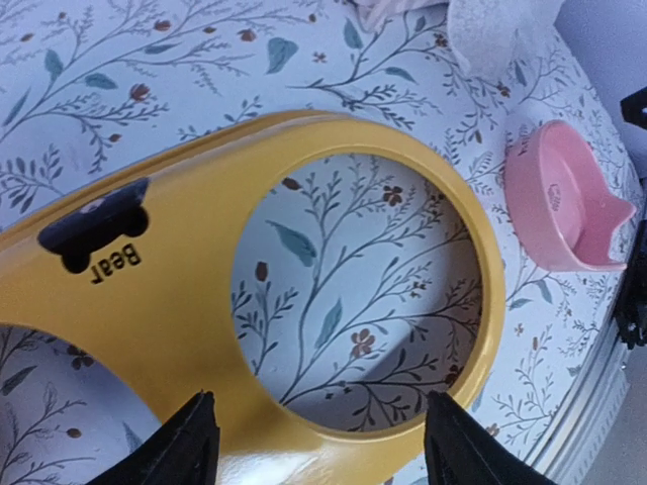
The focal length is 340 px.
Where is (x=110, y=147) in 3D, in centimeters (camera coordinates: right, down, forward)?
(-11.0, -4.8, 15.4)

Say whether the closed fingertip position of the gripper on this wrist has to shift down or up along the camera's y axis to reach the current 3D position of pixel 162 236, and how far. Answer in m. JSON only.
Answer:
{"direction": "up", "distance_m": 0.052}

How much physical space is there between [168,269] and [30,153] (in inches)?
4.70

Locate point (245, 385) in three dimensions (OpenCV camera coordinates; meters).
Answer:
(-0.028, 0.054, 0.117)

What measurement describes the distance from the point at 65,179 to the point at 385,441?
7.84 inches

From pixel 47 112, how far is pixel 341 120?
0.164 metres

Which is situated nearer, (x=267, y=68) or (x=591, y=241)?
(x=267, y=68)

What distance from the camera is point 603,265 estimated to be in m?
0.207

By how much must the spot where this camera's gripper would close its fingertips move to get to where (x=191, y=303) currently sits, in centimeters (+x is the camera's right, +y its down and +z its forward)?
(-4.6, -2.8, 2.1)

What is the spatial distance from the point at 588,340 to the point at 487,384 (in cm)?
15.5

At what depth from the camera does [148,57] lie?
6.60 inches

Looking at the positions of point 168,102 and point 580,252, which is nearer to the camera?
point 168,102

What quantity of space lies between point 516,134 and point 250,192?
0.816 ft

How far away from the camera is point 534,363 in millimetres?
224

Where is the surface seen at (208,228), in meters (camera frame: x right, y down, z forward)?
(-0.041, -0.003, 0.122)

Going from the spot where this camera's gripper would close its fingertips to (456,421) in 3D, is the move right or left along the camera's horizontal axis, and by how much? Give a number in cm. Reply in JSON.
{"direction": "right", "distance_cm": 3.3}

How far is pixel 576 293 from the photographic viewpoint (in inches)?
10.12

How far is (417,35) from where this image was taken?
9.51 inches

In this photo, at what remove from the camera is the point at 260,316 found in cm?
16.6

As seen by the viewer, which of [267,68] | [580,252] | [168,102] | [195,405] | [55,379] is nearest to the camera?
[195,405]

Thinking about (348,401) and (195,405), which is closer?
(195,405)

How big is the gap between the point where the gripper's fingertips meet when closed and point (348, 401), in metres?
0.088

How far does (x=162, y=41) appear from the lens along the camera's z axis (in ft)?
0.563

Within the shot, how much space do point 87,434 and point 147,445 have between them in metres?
0.111

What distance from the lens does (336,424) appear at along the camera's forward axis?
0.168 meters

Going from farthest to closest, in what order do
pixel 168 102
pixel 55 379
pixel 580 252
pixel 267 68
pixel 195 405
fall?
1. pixel 580 252
2. pixel 267 68
3. pixel 168 102
4. pixel 55 379
5. pixel 195 405

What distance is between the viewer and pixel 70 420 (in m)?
0.123
